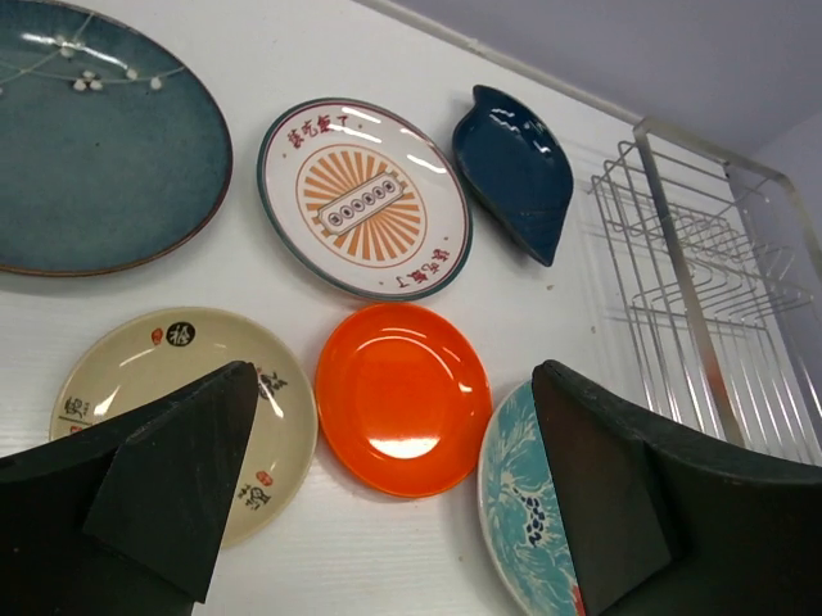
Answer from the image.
Is the target, the dark blue irregular plate at (116,159), left or right of where the fingers are?
a) left
b) right
Answer: a) left
Is the target, the cream plate at (364,198), left or right of where the fingers are?
a) right
b) left
Answer: b) left
Is 60 cm more than the distance from the fingertips to the orange plate at (403,394)?
a) No
b) Yes
Answer: b) Yes
How much reach is still needed along the approach axis to get level with the dark blue irregular plate at (116,159)?
a) 32 cm
b) 22 cm
Answer: b) 22 cm
Would the cream plate at (364,198) remain out ahead of the end effector after it moves 37 cm forward?
a) No
b) Yes
Answer: a) No
